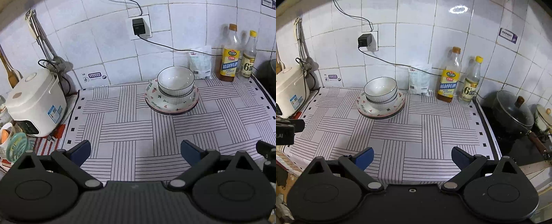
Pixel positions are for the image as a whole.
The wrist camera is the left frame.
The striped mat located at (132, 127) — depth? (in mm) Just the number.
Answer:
489
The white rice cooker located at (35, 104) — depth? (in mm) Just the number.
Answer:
409
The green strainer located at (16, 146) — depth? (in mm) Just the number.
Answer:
436
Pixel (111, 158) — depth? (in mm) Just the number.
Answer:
423
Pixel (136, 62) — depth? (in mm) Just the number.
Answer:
588
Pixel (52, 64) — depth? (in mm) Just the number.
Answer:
472
